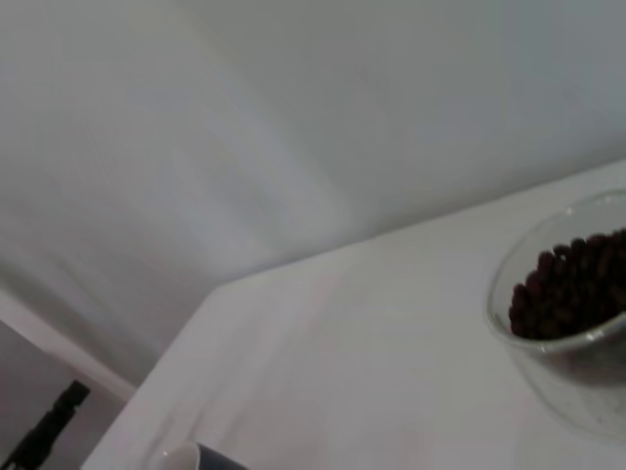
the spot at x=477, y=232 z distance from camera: 47.8 centimetres
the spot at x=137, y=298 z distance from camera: 103.0 centimetres
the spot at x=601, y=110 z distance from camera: 40.0 centimetres
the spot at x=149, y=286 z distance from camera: 97.4 centimetres
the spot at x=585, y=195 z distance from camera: 41.2 centimetres
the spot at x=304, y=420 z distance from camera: 46.1 centimetres
